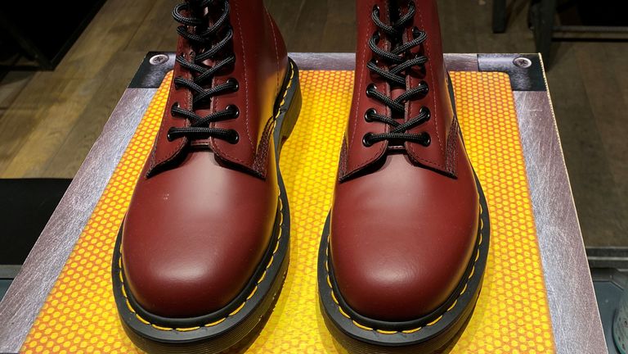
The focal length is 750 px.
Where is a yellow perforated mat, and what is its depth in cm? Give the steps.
Pixel: (308, 206)
Opposite edges: (63, 268), (529, 202)
Span in the image = √((529 − 63)² + (268 − 202)²) = 471 px
Actual span ≈ 33.7 cm
Distance = focal length × actual span / span in the image = 750 × 33.7 / 471 = 53.7 cm
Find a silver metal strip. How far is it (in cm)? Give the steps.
Pixel: (558, 231)
Opposite edges: (529, 93), (583, 351)
Span in the image = √((583 − 529)² + (351 − 93)²) = 264 px
Actual span ≈ 18.6 cm
Distance = focal length × actual span / span in the image = 750 × 18.6 / 264 = 52.8 cm
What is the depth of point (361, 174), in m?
0.481
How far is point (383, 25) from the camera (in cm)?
50.2
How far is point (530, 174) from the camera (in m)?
0.574
